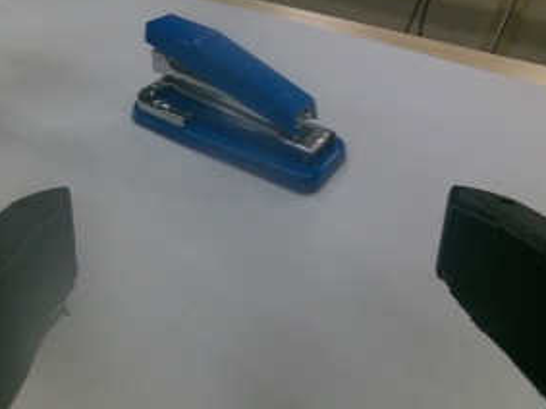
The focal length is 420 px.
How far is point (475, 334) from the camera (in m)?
0.158
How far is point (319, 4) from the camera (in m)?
1.433
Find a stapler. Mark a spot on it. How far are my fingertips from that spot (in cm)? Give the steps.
Where the fingertips would meet: at (252, 201), depth ≈ 11.2 cm
Stapler: at (224, 105), depth ≈ 24.4 cm
Forward = object depth − fingertip depth = 24.4 − 11.2 = 13.2 cm
Right of the fingertips ≈ -0.6 cm
Down from the fingertips ≈ -4.8 cm
Straight-line distance = √(forward² + right² + down²) = √(13.2² + (-0.6)² + (-4.8)²) = 14.1 cm
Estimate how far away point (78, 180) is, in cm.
22.7
